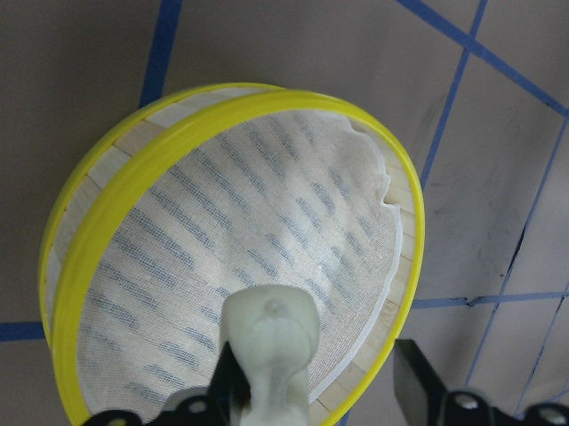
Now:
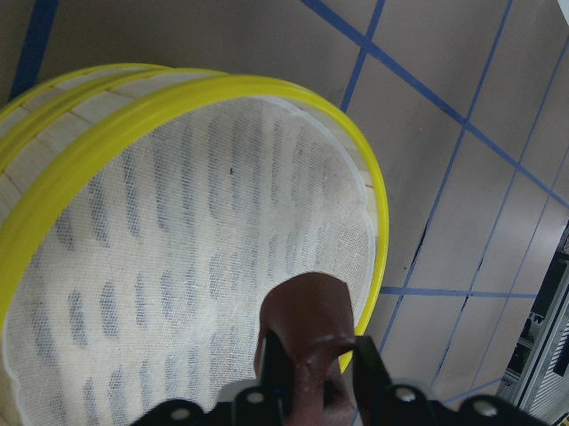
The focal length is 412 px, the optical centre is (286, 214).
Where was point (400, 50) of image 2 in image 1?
[503, 44]
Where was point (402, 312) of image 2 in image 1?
[497, 321]
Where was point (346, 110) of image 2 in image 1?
[448, 116]
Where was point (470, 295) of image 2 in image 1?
[565, 295]
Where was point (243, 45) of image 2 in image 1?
[347, 62]
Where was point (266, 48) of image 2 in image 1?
[369, 62]
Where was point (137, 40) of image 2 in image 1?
[246, 72]
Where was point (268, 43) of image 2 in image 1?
[371, 57]
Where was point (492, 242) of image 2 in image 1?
out of view
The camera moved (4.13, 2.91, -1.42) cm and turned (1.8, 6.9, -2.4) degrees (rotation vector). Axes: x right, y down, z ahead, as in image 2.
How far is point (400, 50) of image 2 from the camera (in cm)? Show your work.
Match in image 1: (503, 44)
Lens distortion: small
Corrected for the turn = (503, 44) rotated by (-1.8, -6.9, 2.4) degrees = (447, 75)
Shift in x = 447 - 400 = 47 px
Pixels from centre = 447 - 286 = 161 px
Depth = (focal length * move right - pixels from centre * move ahead) / shift = (412 * 4.13 - 161 * (-1.42)) / 47 = (1701.56 - (-228.62)) / 47 = 1930.18 / 47 = 41.1 cm
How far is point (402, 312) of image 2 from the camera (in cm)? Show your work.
Match in image 1: (497, 321)
Lens distortion: small
Corrected for the turn = (497, 321) rotated by (-1.8, -6.9, 2.4) degrees = (435, 336)
Shift in x = 435 - 402 = 33 px
Pixels from centre = 435 - 286 = 149 px
Depth = (focal length * move right - pixels from centre * move ahead) / shift = (412 * 4.13 - 149 * (-1.42)) / 33 = (1701.56 - (-211.58)) / 33 = 1913.14 / 33 = 58.0 cm
